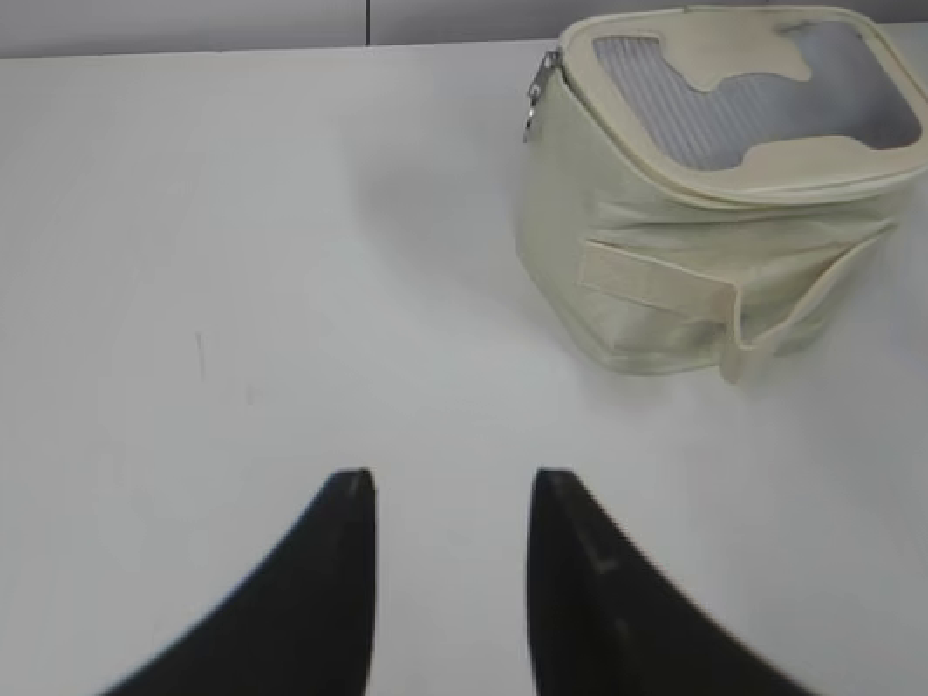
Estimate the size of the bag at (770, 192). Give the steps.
True size ≈ 19.5 cm
Opposite edges: (523, 185), (908, 197)
Size in pixels = √((908 - 523)² + (197 - 185)²) = 385 px
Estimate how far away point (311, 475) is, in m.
0.413
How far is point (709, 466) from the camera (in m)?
0.429
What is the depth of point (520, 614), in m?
0.369
